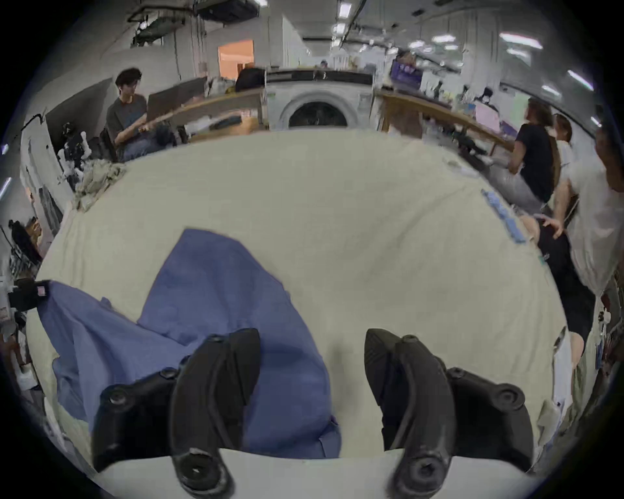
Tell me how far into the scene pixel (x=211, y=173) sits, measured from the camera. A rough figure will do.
39 cm

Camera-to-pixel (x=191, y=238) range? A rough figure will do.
24 cm

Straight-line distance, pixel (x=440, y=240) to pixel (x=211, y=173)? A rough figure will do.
50 cm

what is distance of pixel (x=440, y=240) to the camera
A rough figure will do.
25 cm

